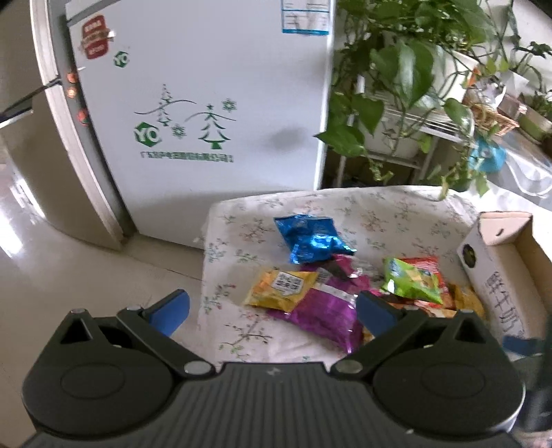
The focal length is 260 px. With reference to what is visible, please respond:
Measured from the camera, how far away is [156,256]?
726 mm

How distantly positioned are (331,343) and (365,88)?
1.480ft

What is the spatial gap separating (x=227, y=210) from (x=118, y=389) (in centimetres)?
40.9

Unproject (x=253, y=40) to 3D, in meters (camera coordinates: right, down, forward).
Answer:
(-0.028, -0.271, 0.290)

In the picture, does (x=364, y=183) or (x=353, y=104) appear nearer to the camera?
(x=353, y=104)

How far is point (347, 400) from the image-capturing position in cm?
4.7

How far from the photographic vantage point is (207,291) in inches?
12.96

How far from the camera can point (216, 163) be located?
0.472 m

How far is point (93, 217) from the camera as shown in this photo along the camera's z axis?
0.615 meters

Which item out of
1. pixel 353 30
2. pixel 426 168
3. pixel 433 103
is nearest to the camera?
pixel 433 103

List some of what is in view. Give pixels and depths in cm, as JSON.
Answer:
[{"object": "bench", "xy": [380, 214], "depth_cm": 43.4}, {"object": "purple packet", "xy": [324, 314], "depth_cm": 26.9}]

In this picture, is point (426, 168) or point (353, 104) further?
point (426, 168)

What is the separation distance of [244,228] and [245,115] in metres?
0.185

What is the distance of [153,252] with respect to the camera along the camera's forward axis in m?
0.736

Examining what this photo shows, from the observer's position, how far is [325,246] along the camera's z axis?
0.329 meters

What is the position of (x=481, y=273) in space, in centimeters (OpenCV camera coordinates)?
(31.2, 6.3, 28.7)

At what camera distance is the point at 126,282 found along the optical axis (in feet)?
2.164

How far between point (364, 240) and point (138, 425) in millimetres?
394
